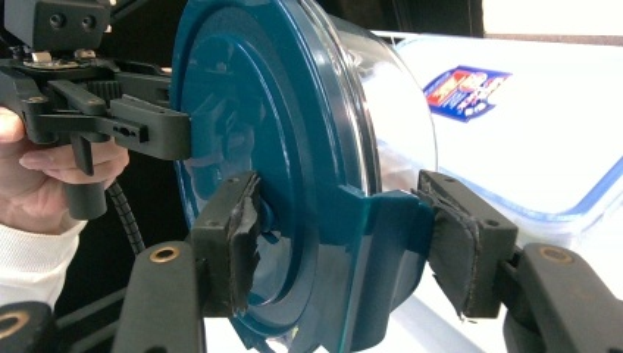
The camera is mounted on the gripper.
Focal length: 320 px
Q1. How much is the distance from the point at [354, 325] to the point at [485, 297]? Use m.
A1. 0.031 m.

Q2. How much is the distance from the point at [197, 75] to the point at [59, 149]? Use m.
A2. 0.124 m.

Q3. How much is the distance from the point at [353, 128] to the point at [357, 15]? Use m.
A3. 1.547 m.

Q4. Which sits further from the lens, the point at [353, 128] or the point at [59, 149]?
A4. The point at [59, 149].

